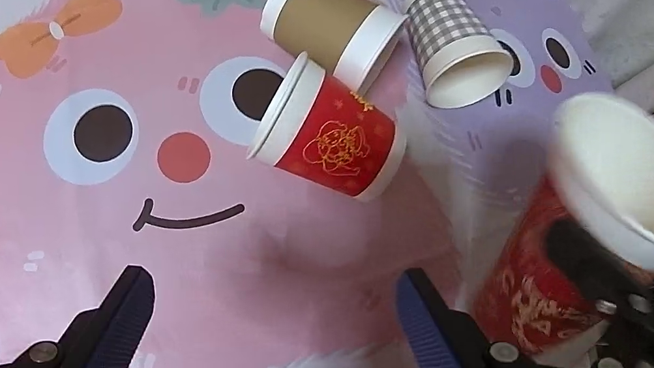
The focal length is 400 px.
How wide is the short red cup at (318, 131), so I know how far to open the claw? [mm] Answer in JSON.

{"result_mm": 57}

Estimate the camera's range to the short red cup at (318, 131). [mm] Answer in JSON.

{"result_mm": 217}

